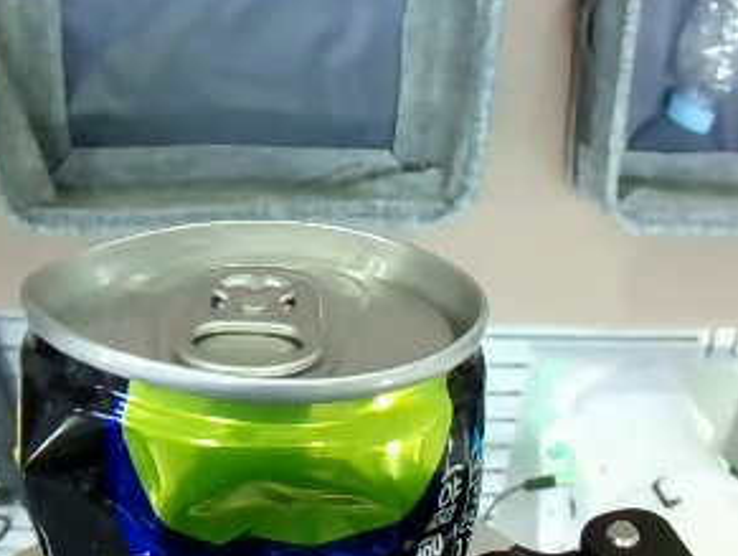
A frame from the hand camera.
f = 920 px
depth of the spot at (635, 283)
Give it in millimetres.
668 millimetres
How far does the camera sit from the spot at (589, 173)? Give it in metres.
0.578 metres
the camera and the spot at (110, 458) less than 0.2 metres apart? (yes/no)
yes
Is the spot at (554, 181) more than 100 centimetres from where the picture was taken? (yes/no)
no
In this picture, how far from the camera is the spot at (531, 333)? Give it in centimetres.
83.6 centimetres
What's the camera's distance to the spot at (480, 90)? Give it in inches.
20.3 inches
